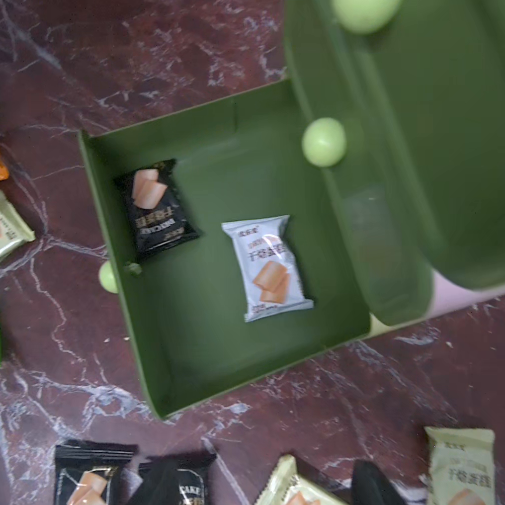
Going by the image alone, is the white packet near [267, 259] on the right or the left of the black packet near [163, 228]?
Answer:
Right.
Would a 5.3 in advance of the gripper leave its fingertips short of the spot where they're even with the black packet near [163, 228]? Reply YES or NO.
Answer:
YES.
